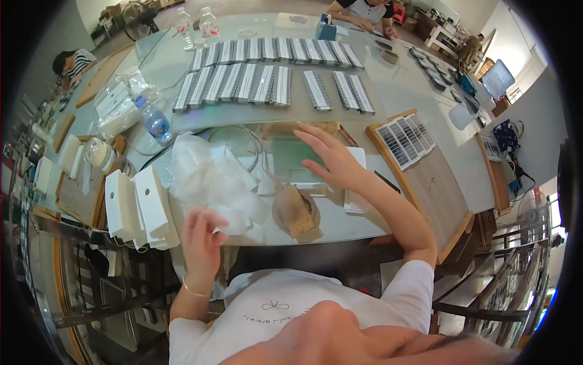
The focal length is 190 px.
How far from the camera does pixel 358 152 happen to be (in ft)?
1.480

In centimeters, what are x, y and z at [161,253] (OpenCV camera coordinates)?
(-57.9, 31.4, 66.7)

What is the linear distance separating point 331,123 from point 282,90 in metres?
0.140

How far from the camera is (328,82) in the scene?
41.3 cm

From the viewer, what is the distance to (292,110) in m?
0.388

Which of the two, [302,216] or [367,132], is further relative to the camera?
[367,132]

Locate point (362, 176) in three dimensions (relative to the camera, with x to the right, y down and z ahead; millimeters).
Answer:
(138, -15, 333)

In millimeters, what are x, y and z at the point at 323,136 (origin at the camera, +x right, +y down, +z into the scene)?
(66, -90, 344)

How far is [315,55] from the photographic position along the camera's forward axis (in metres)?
0.437

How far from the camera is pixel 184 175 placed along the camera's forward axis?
37.8 centimetres

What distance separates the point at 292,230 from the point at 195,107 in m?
0.357

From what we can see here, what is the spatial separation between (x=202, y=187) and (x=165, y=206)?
133 mm

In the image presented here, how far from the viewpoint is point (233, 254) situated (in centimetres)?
63.7

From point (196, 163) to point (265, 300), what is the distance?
0.318 meters

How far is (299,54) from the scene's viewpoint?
436mm

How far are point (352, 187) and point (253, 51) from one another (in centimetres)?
46.2

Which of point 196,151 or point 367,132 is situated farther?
point 367,132

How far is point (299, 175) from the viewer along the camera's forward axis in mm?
452

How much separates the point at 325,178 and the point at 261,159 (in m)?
0.173

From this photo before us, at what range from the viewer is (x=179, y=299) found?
0.310 meters
